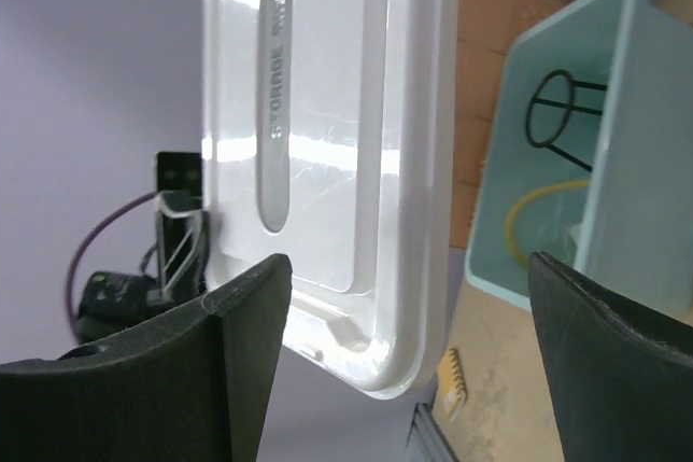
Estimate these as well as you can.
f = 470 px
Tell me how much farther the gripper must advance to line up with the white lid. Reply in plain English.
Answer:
Depth-wise, along the approach, the white lid lies in front of the fingers by 3.7 inches.
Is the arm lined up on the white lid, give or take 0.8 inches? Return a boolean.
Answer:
false
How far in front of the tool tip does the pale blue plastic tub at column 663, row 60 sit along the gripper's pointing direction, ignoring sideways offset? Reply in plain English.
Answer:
Counting only the direction the gripper points, the pale blue plastic tub is ahead of the jaw tips by 9.6 inches.
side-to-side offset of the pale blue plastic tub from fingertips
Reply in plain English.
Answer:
The left/right gap between the gripper fingers and the pale blue plastic tub measures 7.9 inches to the right.
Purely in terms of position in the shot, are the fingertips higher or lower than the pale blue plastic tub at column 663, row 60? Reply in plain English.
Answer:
In the shot, the fingertips appear lower than the pale blue plastic tub at column 663, row 60.
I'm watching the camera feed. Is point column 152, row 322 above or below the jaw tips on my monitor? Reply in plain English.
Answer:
In the image, point column 152, row 322 is below the jaw tips.
